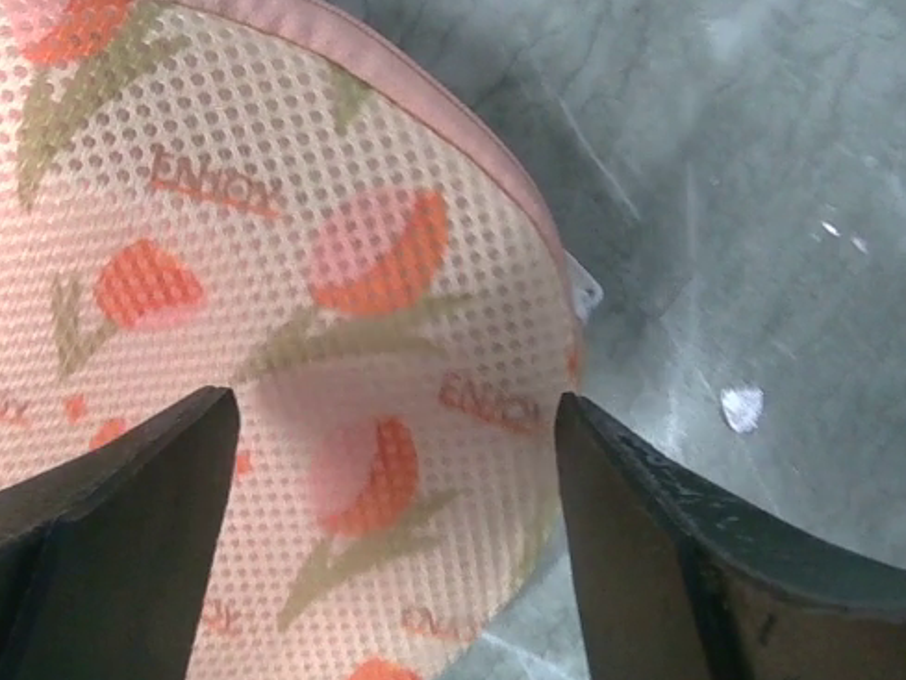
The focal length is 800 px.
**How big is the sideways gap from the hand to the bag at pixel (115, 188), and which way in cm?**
4.9 cm to the left

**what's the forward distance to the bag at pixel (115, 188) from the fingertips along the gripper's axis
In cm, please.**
2.5 cm

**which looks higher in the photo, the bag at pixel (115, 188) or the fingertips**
the bag at pixel (115, 188)

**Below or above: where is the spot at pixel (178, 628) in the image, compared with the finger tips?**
below

